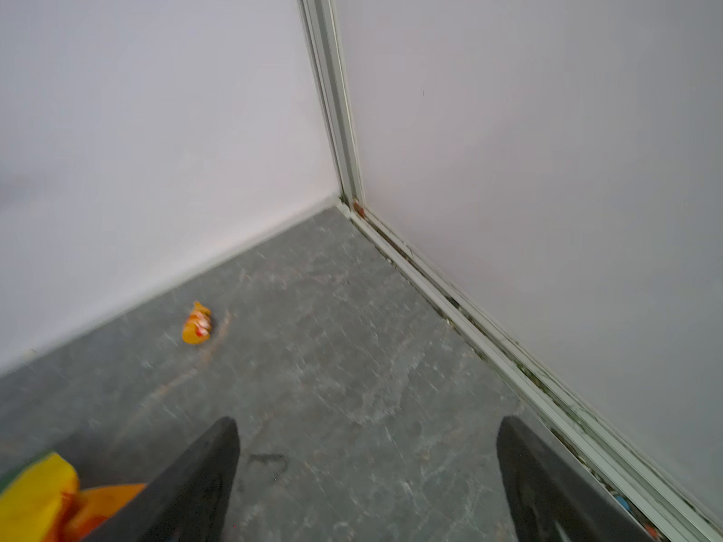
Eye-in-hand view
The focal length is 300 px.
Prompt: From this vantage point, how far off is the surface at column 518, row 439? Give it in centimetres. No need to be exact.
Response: 8

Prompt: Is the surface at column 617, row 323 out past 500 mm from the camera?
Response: no

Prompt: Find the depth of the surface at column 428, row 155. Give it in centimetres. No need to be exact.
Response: 36

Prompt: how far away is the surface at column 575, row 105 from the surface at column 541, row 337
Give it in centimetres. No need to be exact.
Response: 21

